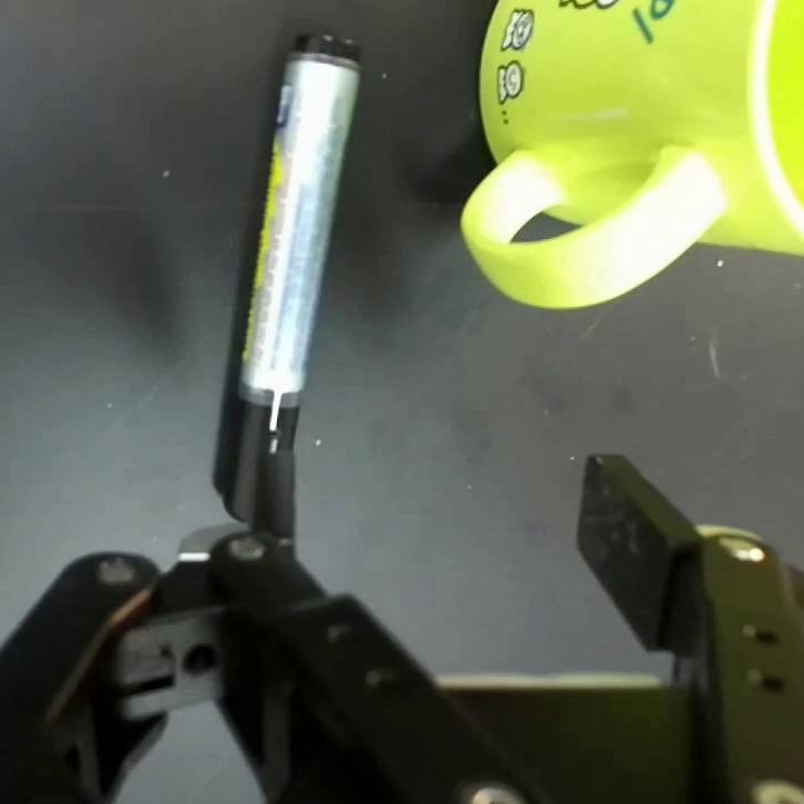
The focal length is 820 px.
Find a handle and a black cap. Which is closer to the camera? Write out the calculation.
Handle: pixel (573, 269), depth ~ 17.1 cm
Black cap: pixel (315, 42), depth ~ 20.8 cm
Comparison: 17.1 < 20.8
Closer to the camera: handle
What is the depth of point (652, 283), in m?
0.270
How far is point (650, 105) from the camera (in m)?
0.170
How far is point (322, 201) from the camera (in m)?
0.213
